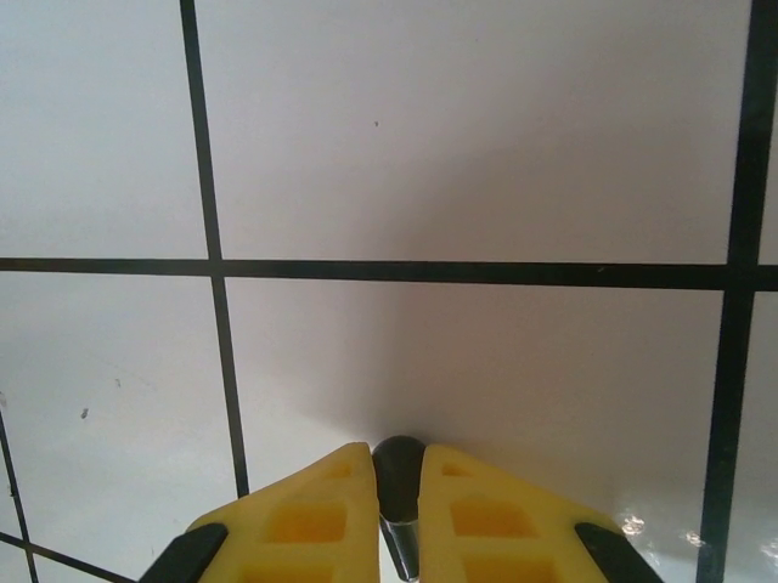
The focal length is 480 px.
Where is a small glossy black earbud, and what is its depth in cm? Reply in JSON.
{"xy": [398, 476], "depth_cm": 9.1}
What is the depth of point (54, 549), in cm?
16.2
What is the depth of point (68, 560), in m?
0.160
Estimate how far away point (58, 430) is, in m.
0.147
